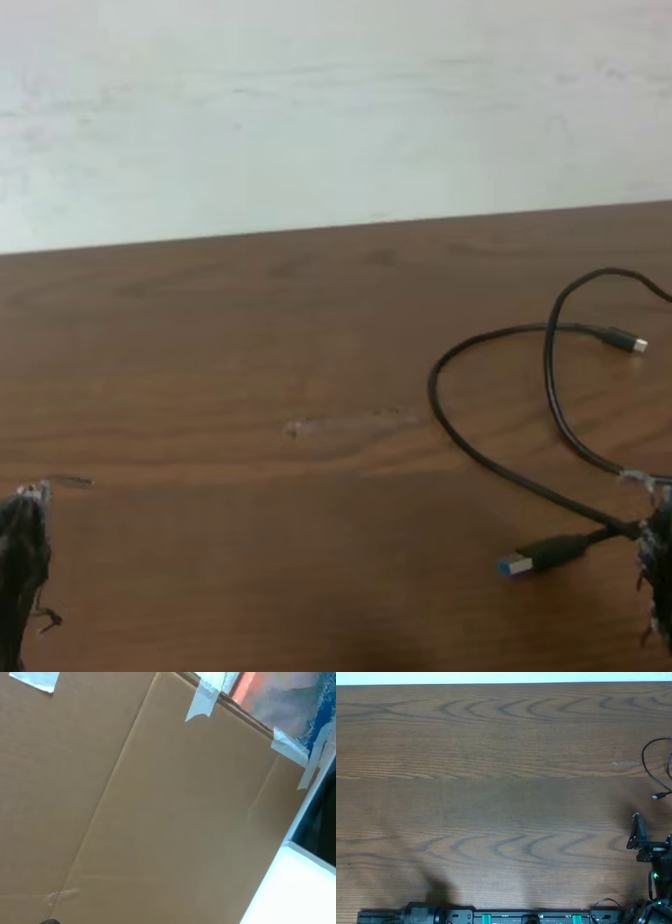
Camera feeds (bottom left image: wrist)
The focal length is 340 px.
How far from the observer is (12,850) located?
1.578ft

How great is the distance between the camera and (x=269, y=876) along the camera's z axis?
95.1cm

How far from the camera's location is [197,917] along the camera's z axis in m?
0.806

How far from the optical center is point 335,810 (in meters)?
0.865

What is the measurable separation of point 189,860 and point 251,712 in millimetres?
323

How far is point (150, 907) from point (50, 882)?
0.757 ft

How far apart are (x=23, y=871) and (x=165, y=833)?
234 millimetres

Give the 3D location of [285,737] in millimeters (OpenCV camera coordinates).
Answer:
(262, -136, 728)

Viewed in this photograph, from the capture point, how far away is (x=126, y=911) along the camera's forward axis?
2.140ft

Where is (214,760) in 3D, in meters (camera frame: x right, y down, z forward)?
(0.089, -0.069, 0.628)

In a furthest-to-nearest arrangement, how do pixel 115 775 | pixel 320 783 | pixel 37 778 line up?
pixel 320 783, pixel 115 775, pixel 37 778

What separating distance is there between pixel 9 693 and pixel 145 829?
11.13 inches

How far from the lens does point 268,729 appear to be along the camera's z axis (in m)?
0.681

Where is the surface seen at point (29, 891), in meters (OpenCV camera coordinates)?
(-0.193, 0.134, 0.518)

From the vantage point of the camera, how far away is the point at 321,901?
821mm

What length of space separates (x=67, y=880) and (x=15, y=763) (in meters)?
0.200

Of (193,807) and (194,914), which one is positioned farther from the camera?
(194,914)

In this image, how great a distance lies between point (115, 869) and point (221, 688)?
358 millimetres

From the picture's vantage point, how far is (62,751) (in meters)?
0.469

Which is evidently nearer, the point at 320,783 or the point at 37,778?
the point at 37,778

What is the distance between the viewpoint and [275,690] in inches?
25.82

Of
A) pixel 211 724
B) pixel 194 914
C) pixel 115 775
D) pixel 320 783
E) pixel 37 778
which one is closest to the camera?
pixel 37 778

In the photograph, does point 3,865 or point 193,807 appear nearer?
point 3,865
